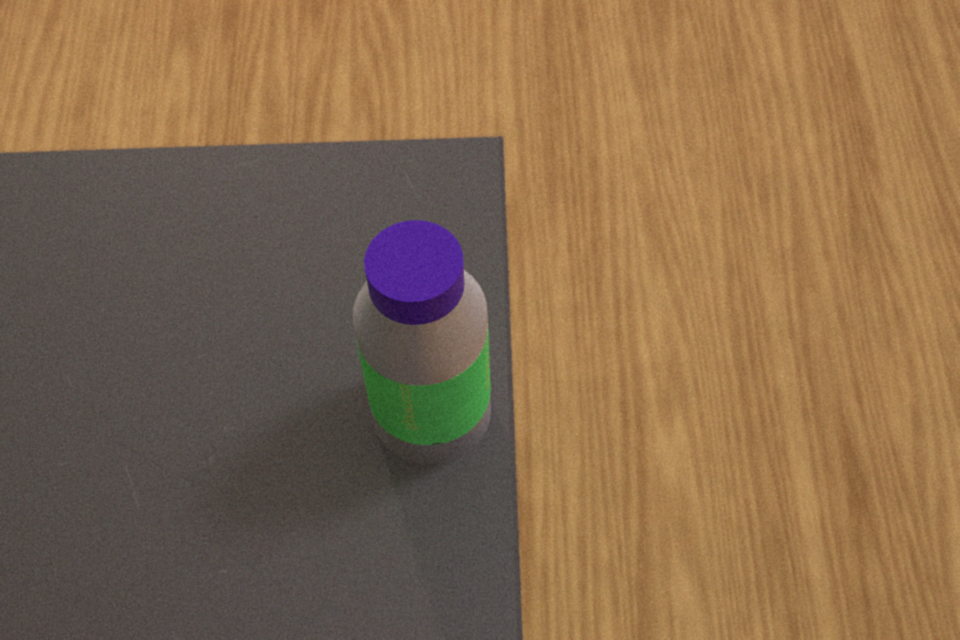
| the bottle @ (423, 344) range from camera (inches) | 15.9 |
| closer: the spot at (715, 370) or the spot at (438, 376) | spot at (438, 376) |
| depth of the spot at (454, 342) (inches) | 16.0 |
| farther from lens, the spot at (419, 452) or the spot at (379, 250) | spot at (419, 452) |
